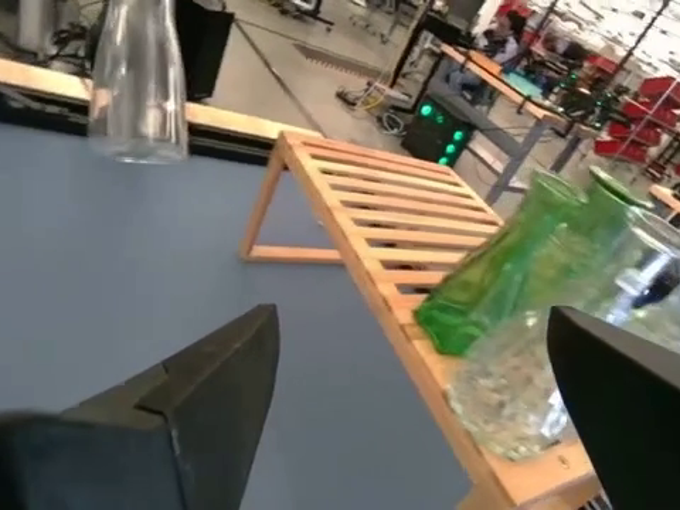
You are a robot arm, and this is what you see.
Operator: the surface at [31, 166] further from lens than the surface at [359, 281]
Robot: yes
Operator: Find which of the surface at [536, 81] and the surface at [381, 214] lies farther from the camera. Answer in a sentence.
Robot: Looking at the surface at [536, 81] and the surface at [381, 214], the one further back is the surface at [536, 81].
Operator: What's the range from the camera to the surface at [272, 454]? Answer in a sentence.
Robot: Measured from the camera, the surface at [272, 454] is 39.1 cm away.
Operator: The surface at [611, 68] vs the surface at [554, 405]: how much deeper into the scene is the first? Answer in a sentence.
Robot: The range offset of the surface at [611, 68] beyond the surface at [554, 405] is 357.2 cm.
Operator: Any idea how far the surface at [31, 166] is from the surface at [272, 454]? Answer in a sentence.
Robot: The estimated distance from the surface at [272, 454] to the surface at [31, 166] is 42.5 cm.
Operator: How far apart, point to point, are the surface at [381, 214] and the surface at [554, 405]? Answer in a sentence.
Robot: A straight line from the surface at [381, 214] to the surface at [554, 405] would be 23.4 cm long.
